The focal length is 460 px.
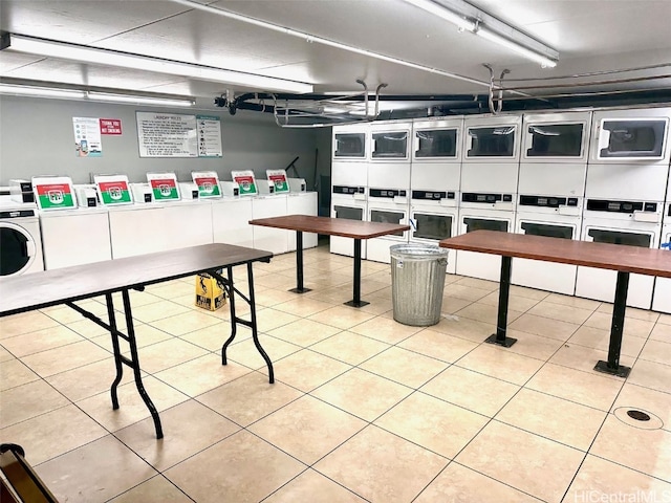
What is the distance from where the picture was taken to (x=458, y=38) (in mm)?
3225

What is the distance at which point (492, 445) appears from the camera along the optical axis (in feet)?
8.43

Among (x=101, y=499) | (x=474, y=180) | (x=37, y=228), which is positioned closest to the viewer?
(x=101, y=499)

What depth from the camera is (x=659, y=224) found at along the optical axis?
4.74 m

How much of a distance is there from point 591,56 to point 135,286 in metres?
3.93

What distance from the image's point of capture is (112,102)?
5.93m

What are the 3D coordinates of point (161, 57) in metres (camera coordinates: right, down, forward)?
(-1.46, -1.63, 3.84)

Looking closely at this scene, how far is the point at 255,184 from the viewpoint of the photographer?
7.60m

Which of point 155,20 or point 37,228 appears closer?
point 155,20

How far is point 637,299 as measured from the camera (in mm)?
5012

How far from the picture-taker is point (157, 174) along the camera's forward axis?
6.38 meters

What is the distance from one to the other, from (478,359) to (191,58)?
3.46 meters

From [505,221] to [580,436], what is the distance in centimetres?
355

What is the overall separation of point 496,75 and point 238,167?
15.3 ft

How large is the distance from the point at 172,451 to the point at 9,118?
4.75 m

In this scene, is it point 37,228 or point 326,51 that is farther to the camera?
point 37,228

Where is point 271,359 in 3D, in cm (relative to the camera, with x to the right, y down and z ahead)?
(-51, 85, 359)

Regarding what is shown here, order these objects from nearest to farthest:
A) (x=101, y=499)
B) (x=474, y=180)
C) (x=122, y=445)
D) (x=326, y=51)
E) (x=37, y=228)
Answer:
(x=101, y=499) → (x=122, y=445) → (x=326, y=51) → (x=37, y=228) → (x=474, y=180)

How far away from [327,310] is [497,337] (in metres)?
1.73

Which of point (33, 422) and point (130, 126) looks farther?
point (130, 126)

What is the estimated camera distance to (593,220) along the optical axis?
513 cm

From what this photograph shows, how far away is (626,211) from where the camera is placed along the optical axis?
16.1ft

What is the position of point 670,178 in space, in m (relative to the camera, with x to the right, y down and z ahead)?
(3.39, -0.74, 4.62)
